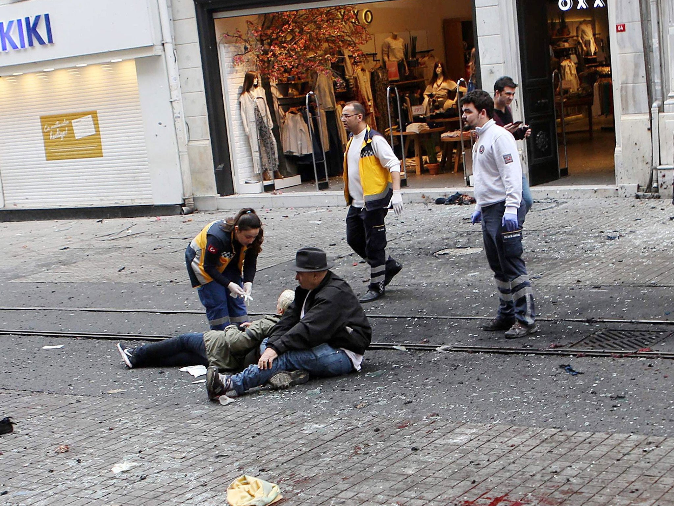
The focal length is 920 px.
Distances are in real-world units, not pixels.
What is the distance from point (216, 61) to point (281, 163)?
2.30 m

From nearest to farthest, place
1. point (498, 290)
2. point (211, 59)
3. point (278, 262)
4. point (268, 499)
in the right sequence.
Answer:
1. point (268, 499)
2. point (498, 290)
3. point (278, 262)
4. point (211, 59)

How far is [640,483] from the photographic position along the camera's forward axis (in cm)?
434

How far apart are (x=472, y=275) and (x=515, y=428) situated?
440cm

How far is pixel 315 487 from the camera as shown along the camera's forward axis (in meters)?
4.77

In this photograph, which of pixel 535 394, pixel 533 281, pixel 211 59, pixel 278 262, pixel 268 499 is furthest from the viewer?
pixel 211 59

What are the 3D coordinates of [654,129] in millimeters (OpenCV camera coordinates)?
(4447, -1729, 12859)

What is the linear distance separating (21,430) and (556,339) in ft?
13.0

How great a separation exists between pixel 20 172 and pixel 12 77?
6.51ft

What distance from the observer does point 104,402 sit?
6.66m

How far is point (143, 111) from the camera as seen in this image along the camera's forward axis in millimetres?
17344

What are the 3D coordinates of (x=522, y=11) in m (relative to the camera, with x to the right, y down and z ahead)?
(2.87, -3.73, 14.17)

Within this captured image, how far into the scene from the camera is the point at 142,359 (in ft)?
24.5

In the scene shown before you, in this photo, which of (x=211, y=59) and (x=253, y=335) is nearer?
(x=253, y=335)

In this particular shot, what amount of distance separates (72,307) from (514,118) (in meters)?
7.57

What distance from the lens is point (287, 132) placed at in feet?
57.0

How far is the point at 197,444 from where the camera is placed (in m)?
5.57

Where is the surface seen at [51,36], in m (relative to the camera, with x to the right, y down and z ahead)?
(-5.48, -4.15, 17.59)

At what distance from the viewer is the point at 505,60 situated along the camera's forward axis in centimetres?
1415

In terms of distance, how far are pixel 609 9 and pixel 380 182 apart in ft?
20.2

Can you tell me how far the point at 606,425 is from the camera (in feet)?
17.0

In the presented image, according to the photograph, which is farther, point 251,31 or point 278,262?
point 251,31

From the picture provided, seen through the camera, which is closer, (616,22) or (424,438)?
(424,438)
